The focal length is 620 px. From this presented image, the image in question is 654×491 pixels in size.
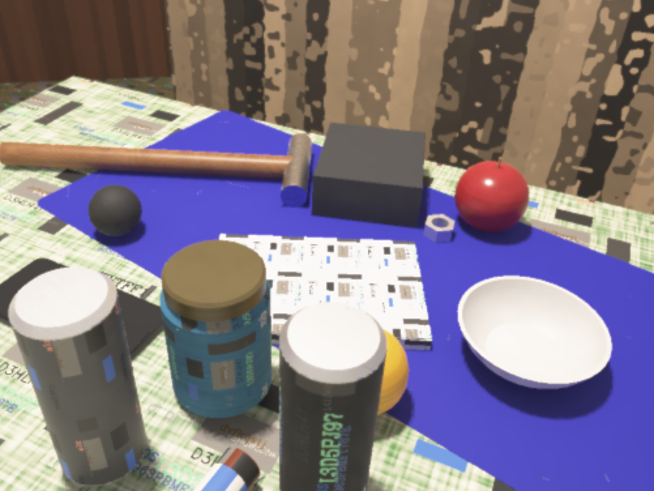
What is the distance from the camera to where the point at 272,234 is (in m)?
0.587

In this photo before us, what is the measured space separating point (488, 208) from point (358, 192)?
0.121m

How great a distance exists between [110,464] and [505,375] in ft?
0.855

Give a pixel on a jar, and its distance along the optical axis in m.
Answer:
(217, 327), 0.369 m

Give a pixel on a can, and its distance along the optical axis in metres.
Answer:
(328, 410), 0.299 metres

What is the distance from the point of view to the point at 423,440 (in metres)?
0.418

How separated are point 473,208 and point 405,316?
0.143 m

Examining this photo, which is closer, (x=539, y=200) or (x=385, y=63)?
(x=539, y=200)

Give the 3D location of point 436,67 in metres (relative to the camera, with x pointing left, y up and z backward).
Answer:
(-0.159, 0.259, -0.895)

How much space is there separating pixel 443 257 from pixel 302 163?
0.586 ft

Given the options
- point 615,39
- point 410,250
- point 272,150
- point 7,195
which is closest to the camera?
point 410,250

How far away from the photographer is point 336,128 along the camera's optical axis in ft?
2.172

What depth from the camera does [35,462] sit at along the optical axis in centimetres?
39.1

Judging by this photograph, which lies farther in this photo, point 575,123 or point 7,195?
point 575,123

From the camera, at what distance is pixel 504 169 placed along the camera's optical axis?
577 mm

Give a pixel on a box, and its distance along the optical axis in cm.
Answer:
(370, 175), 58.9 cm

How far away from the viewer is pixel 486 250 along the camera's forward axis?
58.3 centimetres

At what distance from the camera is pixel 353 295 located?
0.508 metres

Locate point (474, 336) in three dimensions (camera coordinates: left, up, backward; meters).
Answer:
(-0.112, -0.069, -0.478)

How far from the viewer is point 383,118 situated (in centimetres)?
97.5
